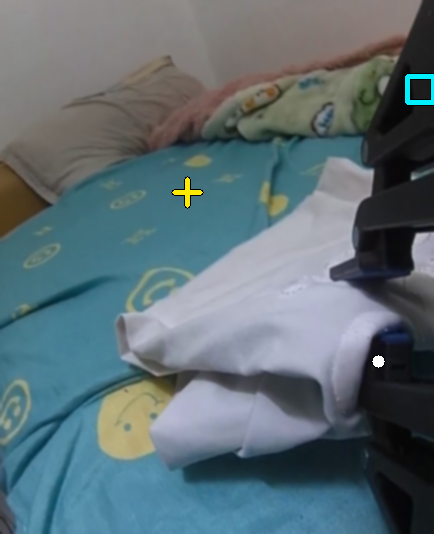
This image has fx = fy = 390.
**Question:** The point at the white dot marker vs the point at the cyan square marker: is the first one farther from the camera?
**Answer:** yes

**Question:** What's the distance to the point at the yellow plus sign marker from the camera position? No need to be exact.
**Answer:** About 66 cm.

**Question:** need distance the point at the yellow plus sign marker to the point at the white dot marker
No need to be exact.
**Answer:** Straight line: 60 cm.

